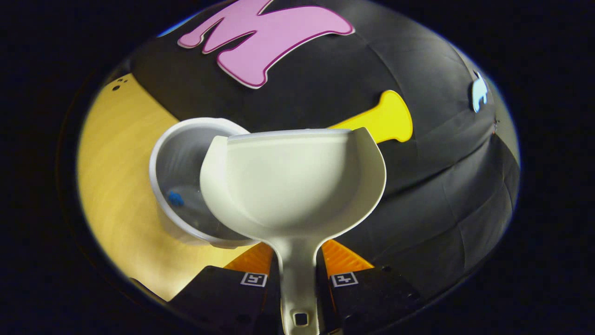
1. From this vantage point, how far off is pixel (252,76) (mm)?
234 mm
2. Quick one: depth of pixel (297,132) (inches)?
6.7 in
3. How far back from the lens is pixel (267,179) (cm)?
16.3 cm
